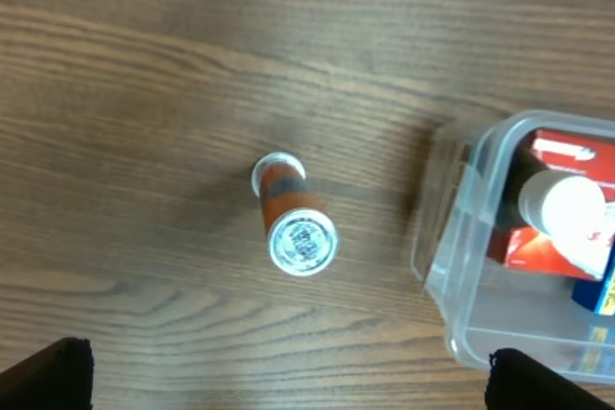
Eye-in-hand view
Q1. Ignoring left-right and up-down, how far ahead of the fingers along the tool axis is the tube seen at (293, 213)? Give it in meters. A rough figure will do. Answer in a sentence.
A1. Moving straight along its axis, the tool tip reaches the level of the tube seen at (293, 213) after 0.09 m.

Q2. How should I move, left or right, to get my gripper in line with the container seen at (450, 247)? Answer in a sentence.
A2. The lateral correction needed for the container seen at (450, 247) is to the right.

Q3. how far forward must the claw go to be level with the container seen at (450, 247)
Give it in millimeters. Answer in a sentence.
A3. Looking down the gripper's axis, the fingertips are behind the container seen at (450, 247) by 153 mm.

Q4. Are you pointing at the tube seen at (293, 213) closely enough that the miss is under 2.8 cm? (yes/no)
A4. Yes

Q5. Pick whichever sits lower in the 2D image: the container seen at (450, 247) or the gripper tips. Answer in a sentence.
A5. The gripper tips are lower in the 2D image.

